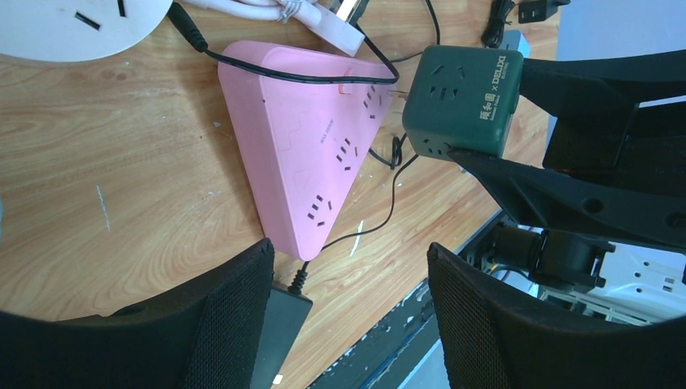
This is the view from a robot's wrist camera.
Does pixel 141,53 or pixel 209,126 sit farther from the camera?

pixel 209,126

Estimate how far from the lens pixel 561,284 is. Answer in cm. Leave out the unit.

45.5

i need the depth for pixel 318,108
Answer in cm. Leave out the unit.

19.5

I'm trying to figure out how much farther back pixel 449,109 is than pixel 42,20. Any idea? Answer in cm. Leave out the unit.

7.9

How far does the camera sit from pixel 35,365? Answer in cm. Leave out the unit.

4.1

